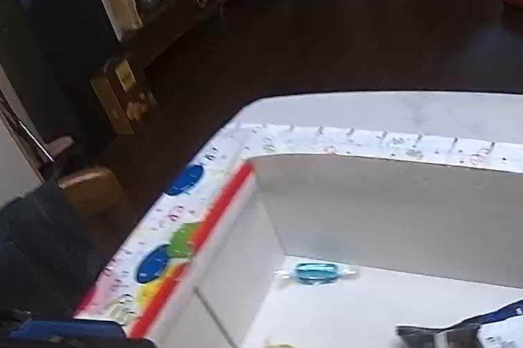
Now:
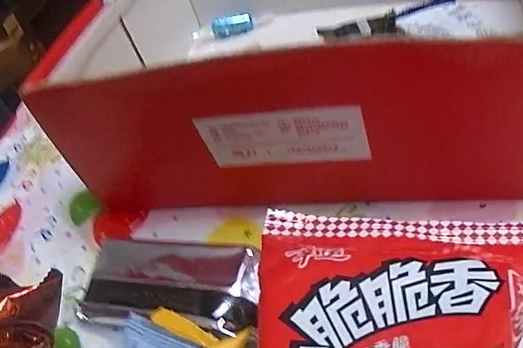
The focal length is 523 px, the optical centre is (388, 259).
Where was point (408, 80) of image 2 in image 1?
out of view
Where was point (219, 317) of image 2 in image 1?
out of view
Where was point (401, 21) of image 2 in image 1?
[485, 331]
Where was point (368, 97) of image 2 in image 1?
out of view
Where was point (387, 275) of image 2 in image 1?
out of view
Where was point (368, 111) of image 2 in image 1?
out of view
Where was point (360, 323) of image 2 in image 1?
out of view
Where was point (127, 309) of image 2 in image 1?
out of view
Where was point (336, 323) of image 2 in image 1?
out of view
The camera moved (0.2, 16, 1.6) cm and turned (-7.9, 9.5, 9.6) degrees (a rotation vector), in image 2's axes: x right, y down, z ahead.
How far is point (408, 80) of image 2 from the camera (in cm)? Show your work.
In image 1: out of view, so can't triangulate
Estimated depth ≈ 19.8 cm
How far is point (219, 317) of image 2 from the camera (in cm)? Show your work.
In image 1: out of view, so can't triangulate
Estimated depth ≈ 23.3 cm
